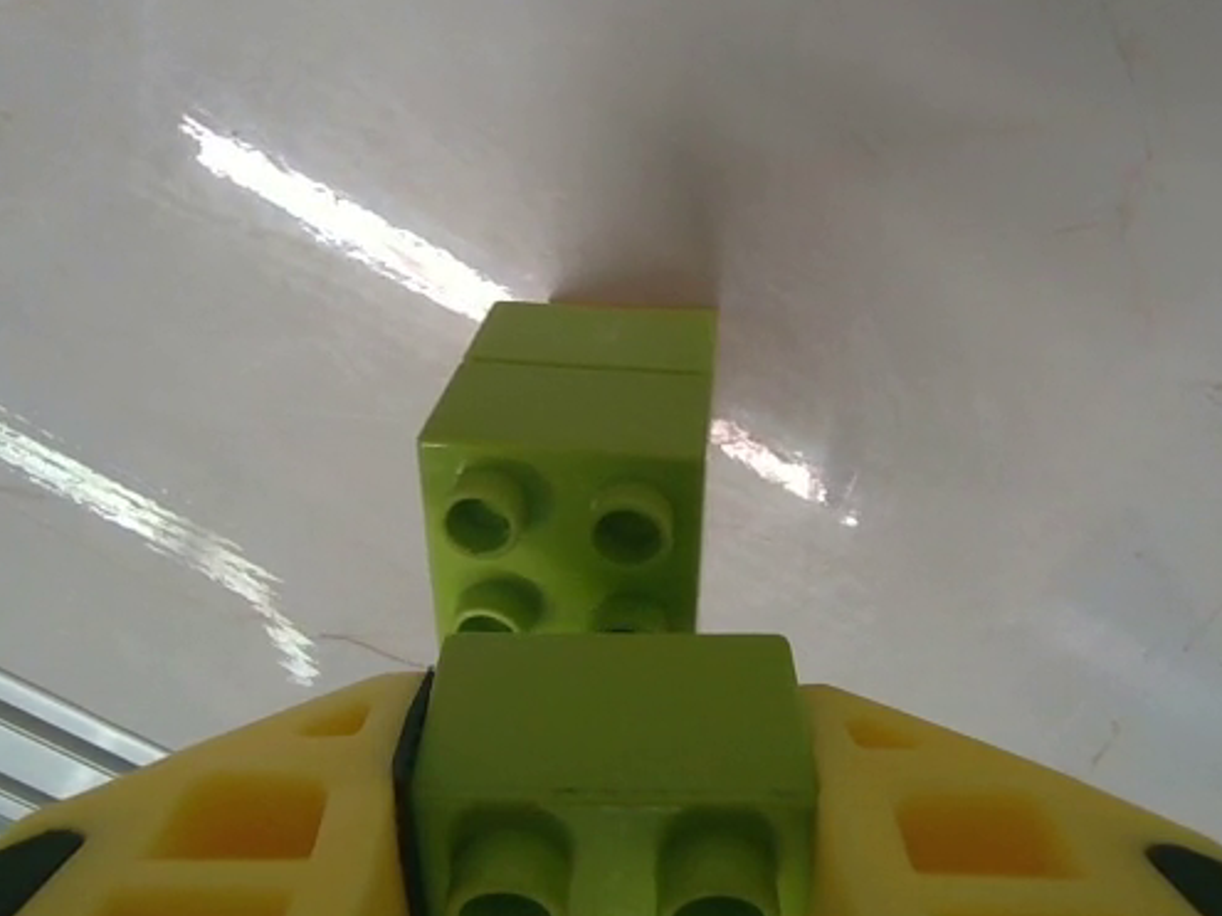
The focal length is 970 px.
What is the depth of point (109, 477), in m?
0.21
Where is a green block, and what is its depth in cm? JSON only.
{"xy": [615, 786], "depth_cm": 7.4}
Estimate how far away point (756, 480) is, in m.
0.19
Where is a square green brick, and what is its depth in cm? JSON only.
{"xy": [561, 472], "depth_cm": 10.5}
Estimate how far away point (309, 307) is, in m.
0.19
